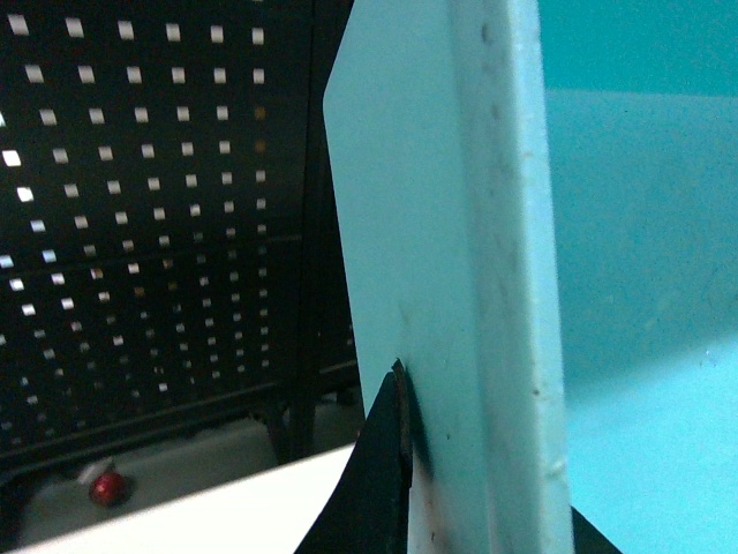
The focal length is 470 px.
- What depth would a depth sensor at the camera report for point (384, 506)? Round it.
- 6 centimetres
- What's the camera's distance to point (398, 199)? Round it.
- 8 centimetres
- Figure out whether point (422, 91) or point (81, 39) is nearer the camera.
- point (422, 91)
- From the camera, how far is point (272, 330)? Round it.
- 68 centimetres
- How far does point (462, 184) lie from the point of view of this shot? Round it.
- 6 centimetres
